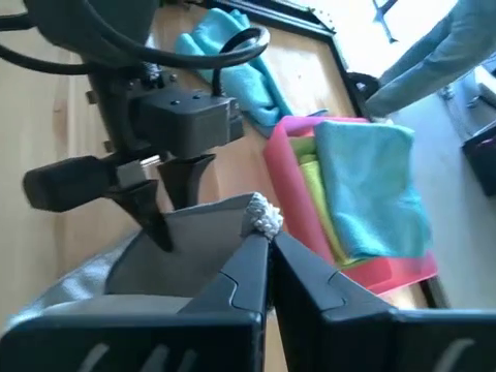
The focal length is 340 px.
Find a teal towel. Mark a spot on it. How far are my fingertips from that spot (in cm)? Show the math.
Where the fingertips would meet: pixel (268, 244), depth ≈ 10.9 cm
Teal towel: pixel (374, 202), depth ≈ 45.4 cm
Forward = object depth - fingertip depth = 45.4 - 10.9 = 34.5 cm
Right of the fingertips ≈ 17.8 cm
Down from the fingertips ≈ 0.1 cm
Distance = sqrt(forward^2 + right^2 + down^2) = sqrt(34.5^2 + 17.8^2 + 0.1^2) = 38.8 cm
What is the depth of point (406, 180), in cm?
47.0
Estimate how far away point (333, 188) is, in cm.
44.3
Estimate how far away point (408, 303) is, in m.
0.504
